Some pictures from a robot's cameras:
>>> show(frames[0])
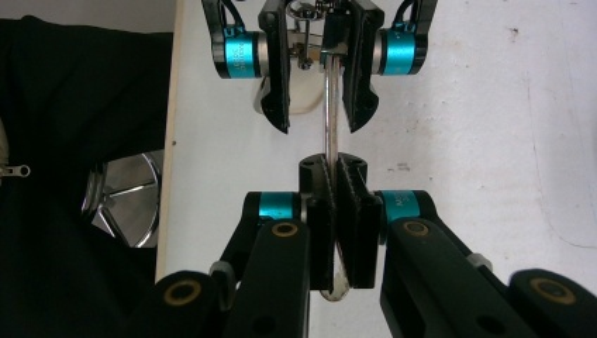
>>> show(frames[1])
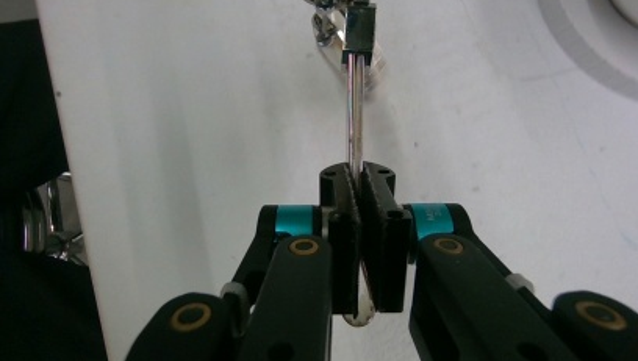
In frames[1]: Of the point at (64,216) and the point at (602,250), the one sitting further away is the point at (64,216).
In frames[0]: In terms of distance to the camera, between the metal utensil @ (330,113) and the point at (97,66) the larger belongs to the point at (97,66).
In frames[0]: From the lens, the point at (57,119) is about 32.8 cm away.
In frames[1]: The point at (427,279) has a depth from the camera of 5.7 cm.
